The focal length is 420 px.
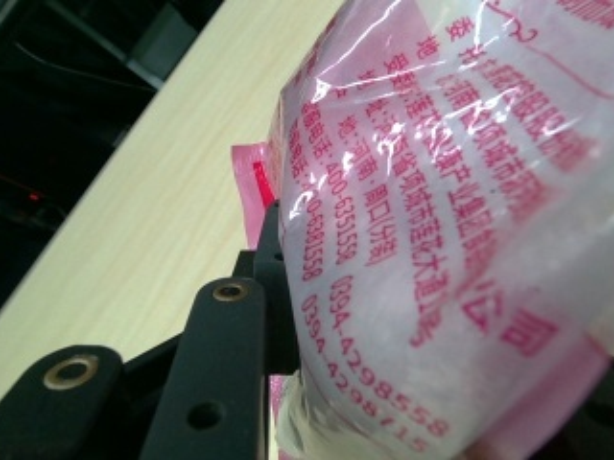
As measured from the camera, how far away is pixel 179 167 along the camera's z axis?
1.207 ft

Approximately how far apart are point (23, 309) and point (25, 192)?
65.61 inches

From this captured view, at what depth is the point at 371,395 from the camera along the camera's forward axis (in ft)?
0.215

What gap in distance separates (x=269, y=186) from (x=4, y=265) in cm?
146.7

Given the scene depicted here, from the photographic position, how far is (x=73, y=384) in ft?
0.198

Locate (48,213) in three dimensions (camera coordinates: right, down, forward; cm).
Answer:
(-108.9, -6.9, 178.6)

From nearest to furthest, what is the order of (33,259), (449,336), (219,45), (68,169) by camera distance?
(449,336) → (219,45) → (33,259) → (68,169)

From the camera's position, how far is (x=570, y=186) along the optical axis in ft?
0.193

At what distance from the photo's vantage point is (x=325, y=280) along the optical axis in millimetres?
79

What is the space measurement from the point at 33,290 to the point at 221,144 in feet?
0.968

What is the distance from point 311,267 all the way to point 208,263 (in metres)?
0.213

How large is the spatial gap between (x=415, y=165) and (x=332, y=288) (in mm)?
27

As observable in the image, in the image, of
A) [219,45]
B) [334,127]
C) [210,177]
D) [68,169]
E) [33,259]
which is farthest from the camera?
[68,169]

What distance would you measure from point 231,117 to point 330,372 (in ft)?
1.013

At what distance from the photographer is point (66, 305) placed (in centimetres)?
39.5

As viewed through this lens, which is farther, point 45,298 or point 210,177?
point 45,298

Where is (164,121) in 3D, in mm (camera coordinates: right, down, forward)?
(-147, -112, 433)

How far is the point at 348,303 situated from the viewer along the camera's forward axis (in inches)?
2.86

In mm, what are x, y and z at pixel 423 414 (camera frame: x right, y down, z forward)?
(17, 27, 60)

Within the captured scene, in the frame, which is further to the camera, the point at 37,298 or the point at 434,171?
the point at 37,298

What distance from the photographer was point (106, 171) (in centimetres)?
47.6

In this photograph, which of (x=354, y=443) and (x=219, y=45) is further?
(x=219, y=45)

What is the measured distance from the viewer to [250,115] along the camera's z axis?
0.331 m
